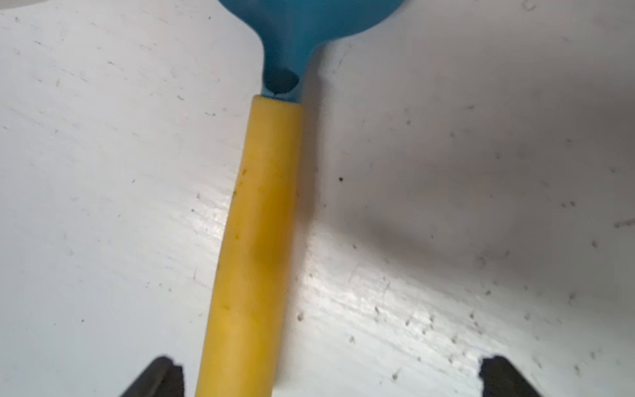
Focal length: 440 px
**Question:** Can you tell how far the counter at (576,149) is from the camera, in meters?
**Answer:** 0.130 m, roughly.

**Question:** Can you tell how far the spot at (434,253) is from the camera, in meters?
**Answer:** Its depth is about 0.147 m.

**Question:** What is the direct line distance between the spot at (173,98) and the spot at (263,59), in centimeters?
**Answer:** Around 3.6 cm.

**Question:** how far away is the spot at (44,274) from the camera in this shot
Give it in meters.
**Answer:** It's 0.182 m away.

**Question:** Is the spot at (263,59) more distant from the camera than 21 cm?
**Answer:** No

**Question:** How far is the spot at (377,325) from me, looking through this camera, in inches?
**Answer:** Looks like 6.2 in.

